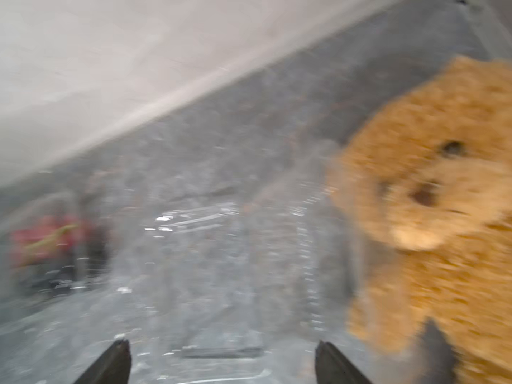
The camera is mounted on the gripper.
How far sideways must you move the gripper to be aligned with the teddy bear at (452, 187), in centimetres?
Right by 14.0 cm
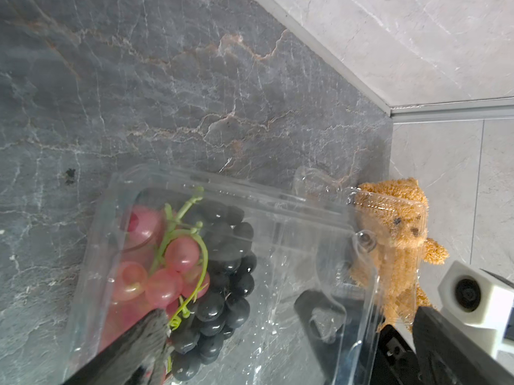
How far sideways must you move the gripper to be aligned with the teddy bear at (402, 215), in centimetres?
Right by 18.8 cm
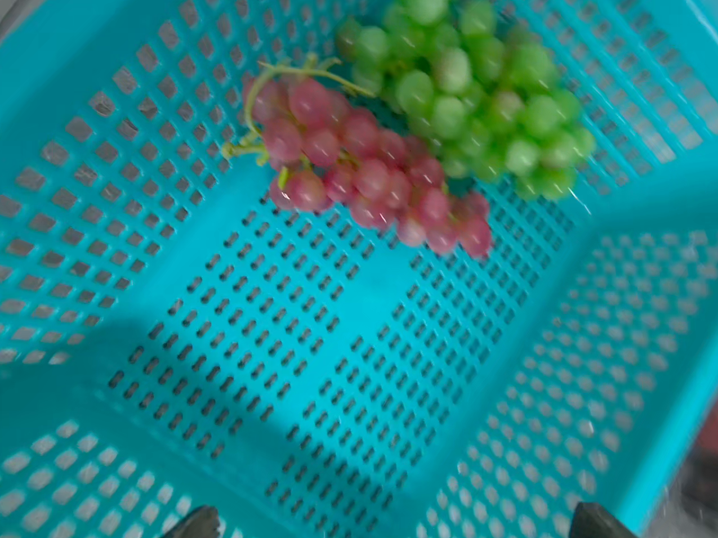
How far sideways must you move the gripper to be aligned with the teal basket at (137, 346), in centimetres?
Left by 13.6 cm
